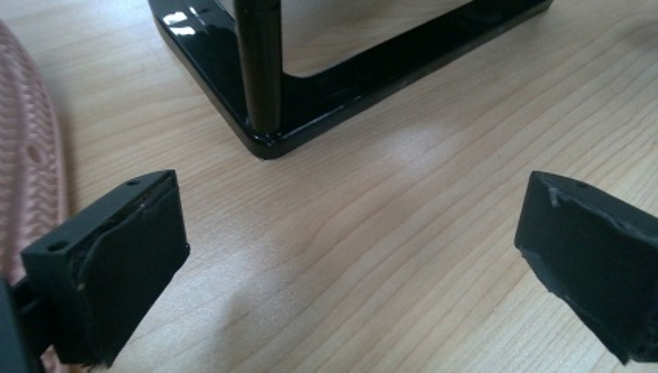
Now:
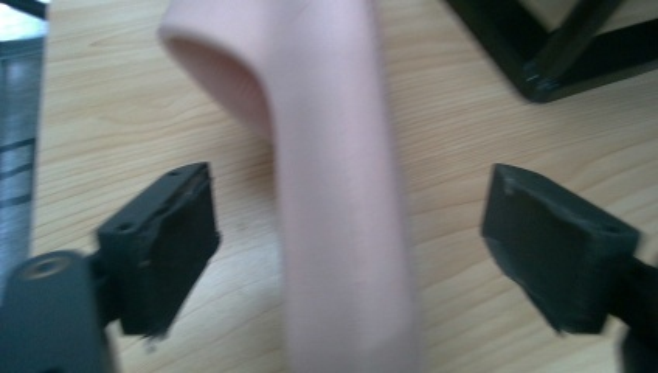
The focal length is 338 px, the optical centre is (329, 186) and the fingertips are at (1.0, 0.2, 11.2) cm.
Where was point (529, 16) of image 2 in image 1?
[239, 64]
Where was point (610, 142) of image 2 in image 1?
[352, 187]
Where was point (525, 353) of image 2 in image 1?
out of view
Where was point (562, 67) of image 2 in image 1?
[274, 121]
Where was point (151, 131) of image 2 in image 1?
out of view
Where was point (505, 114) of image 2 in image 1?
[234, 180]
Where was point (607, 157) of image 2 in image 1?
[348, 208]
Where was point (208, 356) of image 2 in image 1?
out of view
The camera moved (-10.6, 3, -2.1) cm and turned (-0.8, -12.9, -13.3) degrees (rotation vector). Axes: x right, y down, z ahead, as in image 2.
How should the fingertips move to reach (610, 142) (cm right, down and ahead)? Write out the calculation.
In image 1: (352, 187)
Lens distortion: small
With the camera's turn undone = (352, 187) rotated by (0.8, 12.9, 13.3) degrees = (430, 197)
Disparity in x = 430 − 610 = -180 px
Pixels from centre = 430 − 329 = 101 px
Depth = (focal length × move right − pixels from centre × move ahead) ÷ disparity = (338 × (-10.6) − 101 × (-2.1)) ÷ (-180) = (-3582.8 − (-212.1)) ÷ (-180) = -3370.7 ÷ (-180) = 18.7 cm
Right of the camera ≈ 15.8 cm
Down from the camera ≈ -2.5 cm
From the fingertips = (right, down, depth) − fingertips = (15.8, -2.5, 18.7) − (1.0, 0.2, 11.2) = (14.8, -2.7, 7.5) cm
If I closed now, would that point be between the fingertips? no
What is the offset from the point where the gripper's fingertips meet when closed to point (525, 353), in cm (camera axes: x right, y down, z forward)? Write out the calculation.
In image 1: out of view, so can't triangulate
Depth by eye ≈ 13.7 cm
Right of the camera = (x − centre x) × depth ÷ focal length = (525 − 329) × 13.7 ÷ 338 = 7.9 cm
Down from the camera = (y − centre y) × depth ÷ focal length = (353 − 186) × 13.7 ÷ 338 = 6.8 cm
From the fingertips = (right, down, depth) − fingertips = (7.9, 6.8, 13.7) − (1.0, 0.2, 11.2) = (6.9, 6.6, 2.5) cm
If I closed now, would that point be between the fingertips? no
